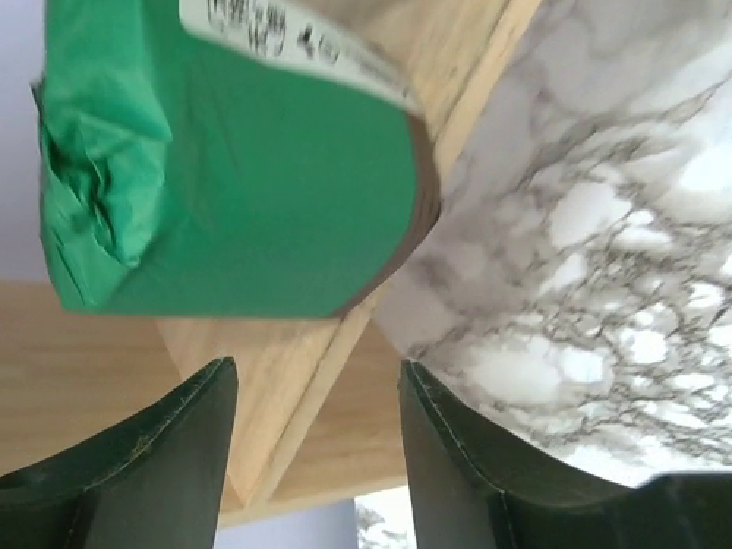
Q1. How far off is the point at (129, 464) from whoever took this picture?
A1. Around 0.078 m.

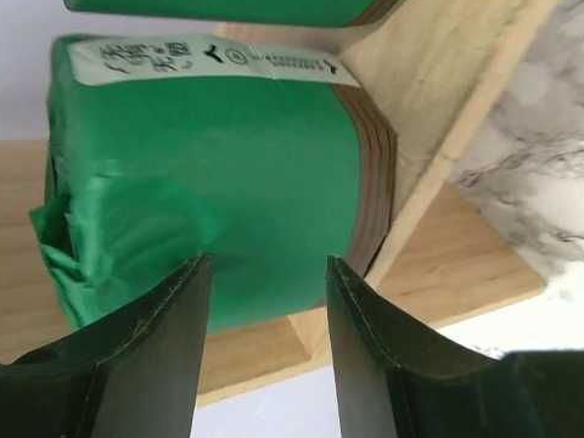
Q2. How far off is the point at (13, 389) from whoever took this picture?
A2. Around 0.044 m.

